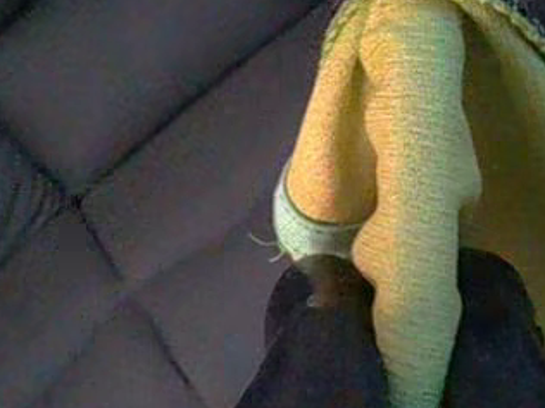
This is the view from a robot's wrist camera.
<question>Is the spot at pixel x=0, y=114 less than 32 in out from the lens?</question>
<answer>No.</answer>
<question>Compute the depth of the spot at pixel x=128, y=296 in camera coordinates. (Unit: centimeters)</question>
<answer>79.3 cm.</answer>
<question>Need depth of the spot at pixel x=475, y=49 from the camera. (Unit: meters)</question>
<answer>0.080 m.</answer>
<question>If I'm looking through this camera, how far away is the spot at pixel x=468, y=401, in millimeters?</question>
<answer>59 mm.</answer>
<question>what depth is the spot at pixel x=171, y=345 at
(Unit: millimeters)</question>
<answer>694 mm.</answer>
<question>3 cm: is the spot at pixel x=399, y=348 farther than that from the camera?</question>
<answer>Yes.</answer>
